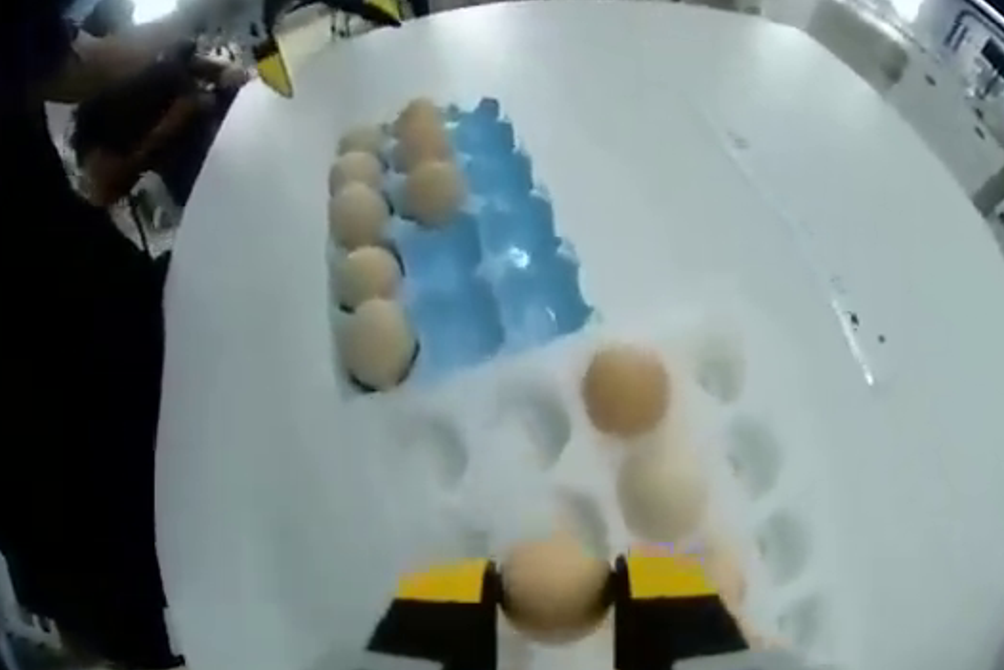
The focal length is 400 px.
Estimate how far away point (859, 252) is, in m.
0.279
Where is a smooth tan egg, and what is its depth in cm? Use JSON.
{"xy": [357, 214], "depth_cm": 20.5}
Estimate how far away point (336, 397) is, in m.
0.214
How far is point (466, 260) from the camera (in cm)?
21.8
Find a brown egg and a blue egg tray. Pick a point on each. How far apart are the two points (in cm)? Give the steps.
Brown egg: pixel (625, 386), depth ≈ 17.6 cm
Blue egg tray: pixel (489, 291), depth ≈ 20.6 cm
Difference across the image ≈ 8.2 cm
Depth difference = 20.6 - 17.6 = 3.0 cm
Distance = √(difference across the image² + depth difference²) = √(8.2² + 3.0²) = 8.7 cm
